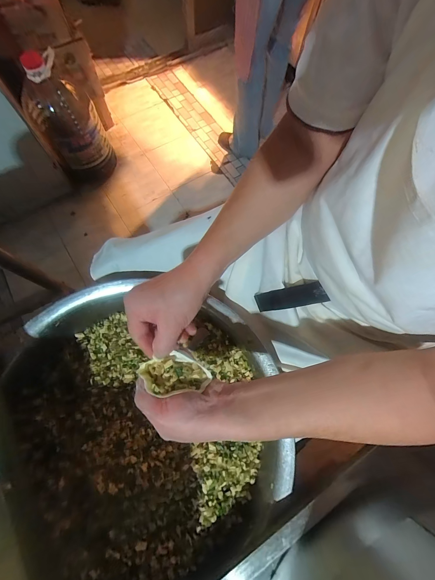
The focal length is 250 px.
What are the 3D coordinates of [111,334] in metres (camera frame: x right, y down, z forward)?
(-0.214, 0.090, 0.509)

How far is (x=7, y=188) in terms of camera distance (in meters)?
1.033

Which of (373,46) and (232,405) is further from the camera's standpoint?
(232,405)

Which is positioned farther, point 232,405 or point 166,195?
point 166,195

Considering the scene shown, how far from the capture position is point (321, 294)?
0.363 metres

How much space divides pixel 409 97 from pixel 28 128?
123.6cm

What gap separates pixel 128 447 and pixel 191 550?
0.176 m

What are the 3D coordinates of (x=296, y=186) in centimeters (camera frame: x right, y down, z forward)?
(9.4, -12.4, 29.7)

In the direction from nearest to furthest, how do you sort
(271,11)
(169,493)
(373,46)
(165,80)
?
1. (373,46)
2. (169,493)
3. (271,11)
4. (165,80)

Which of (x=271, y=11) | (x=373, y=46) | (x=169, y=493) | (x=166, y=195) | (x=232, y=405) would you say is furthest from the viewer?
(x=166, y=195)

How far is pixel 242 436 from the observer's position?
258mm

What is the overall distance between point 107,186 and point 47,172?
0.805 feet

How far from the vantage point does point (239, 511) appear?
41.6 cm

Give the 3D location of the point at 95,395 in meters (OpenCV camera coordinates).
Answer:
(-0.217, 0.189, 0.450)

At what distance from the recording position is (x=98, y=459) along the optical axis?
1.344 ft

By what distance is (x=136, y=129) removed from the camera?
1343mm

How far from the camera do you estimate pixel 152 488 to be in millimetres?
393

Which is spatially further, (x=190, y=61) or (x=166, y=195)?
(x=190, y=61)

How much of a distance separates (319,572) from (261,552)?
74 millimetres

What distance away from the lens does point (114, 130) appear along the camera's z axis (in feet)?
4.272

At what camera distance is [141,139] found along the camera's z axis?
52.53 inches

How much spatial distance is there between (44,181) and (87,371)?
1013 mm

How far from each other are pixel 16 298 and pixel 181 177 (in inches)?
39.36
